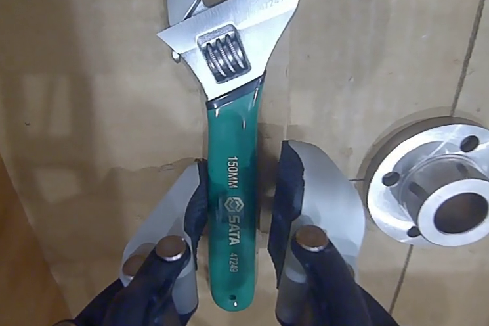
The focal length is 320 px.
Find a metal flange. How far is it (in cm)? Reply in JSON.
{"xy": [441, 190], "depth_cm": 10.2}
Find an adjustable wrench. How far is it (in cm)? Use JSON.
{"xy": [232, 52], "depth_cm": 9.8}
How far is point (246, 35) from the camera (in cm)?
9.5
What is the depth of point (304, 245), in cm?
8.4
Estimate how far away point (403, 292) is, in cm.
15.3
